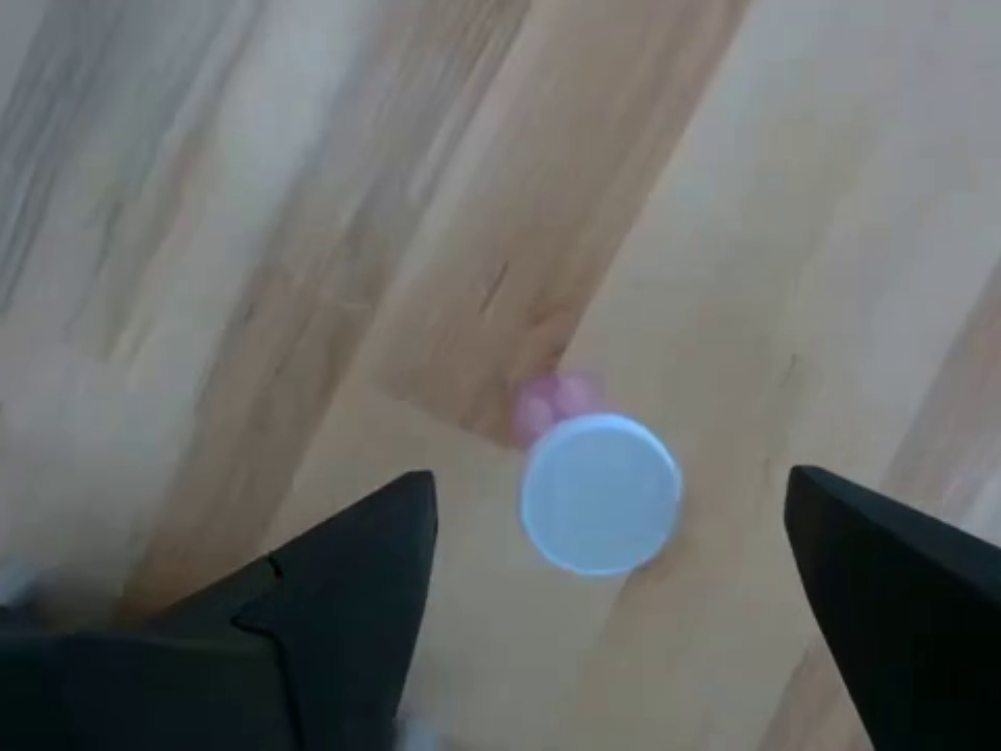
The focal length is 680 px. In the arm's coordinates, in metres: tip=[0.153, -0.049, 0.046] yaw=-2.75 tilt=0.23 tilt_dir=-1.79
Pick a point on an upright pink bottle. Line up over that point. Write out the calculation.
Upright pink bottle: pixel (597, 491)
Going straight down, the gripper lands at: (611, 499)
Error right in the picture ≈ -0.003 m
Error up in the picture ≈ 0.002 m
Picture right, in the arm's axes = (cos(yaw), sin(yaw)) = (cos(-2.75), sin(-2.75)) = (-0.924, -0.382)
Picture up, in the arm's axes = (-sin(yaw), cos(yaw)) = (0.382, -0.924)
Move = error right * picture right + error up * picture up = -0.003 * (-0.924, -0.382) + 0.002 * (0.382, -0.924) = (0.004, -0.001) m
Target = tip + move = (0.153, -0.049) + (0.004, -0.001) = (0.157, -0.050) m
Distance to move = sqrt(0.004^2 + (-0.001)^2) = 0.004 m
Lined up before moving (within 0.02 m)? 0.004 < 0.02, so yes
